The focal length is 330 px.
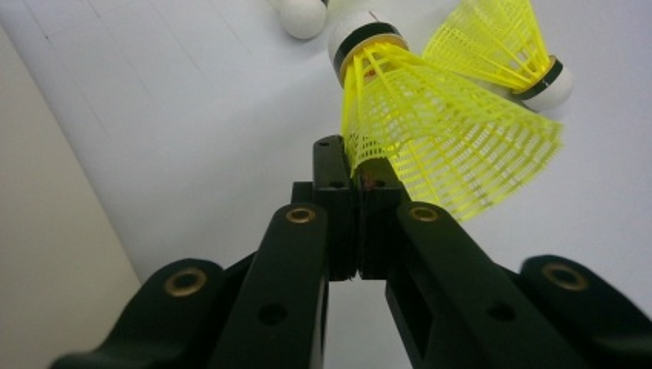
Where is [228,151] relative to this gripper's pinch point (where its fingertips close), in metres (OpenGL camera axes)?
(-0.057, 0.013, -0.070)

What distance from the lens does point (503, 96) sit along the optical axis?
0.201 m

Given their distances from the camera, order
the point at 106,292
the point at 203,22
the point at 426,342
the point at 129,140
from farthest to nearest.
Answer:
the point at 203,22, the point at 129,140, the point at 106,292, the point at 426,342

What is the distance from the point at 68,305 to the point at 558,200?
251 millimetres

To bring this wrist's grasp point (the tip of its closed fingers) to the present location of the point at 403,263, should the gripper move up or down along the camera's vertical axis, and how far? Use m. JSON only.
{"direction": "down", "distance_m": 0.023}

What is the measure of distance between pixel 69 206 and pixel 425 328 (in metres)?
0.169

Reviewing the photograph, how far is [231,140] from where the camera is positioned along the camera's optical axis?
0.180 metres

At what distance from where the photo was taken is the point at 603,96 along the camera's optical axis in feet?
0.684

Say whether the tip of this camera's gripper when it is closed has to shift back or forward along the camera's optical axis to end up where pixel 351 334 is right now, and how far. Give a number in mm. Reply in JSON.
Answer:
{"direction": "forward", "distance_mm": 48}

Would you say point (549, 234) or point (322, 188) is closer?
point (322, 188)

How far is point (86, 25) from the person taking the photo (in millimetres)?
193

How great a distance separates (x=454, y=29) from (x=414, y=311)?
189 millimetres

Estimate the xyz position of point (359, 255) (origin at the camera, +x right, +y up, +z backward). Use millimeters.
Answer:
(9, -20, -92)

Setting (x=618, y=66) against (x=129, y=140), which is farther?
(x=618, y=66)

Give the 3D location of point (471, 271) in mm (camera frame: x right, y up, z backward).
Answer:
(27, -16, -62)

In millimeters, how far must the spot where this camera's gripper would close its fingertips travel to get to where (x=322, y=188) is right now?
21

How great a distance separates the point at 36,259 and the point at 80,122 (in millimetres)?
72

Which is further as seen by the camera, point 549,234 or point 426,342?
point 549,234

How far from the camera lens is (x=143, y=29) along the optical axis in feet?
0.643

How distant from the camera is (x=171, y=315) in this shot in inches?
2.14

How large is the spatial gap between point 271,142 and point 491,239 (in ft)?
0.419

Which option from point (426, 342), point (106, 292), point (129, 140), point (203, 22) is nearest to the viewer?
point (426, 342)

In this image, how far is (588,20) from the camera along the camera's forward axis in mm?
226

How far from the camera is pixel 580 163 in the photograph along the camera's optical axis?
0.633ft

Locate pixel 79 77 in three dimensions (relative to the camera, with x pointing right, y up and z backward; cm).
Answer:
(-13.7, 5.9, -18.3)

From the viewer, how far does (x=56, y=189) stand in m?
0.160

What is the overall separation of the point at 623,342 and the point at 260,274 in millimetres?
58
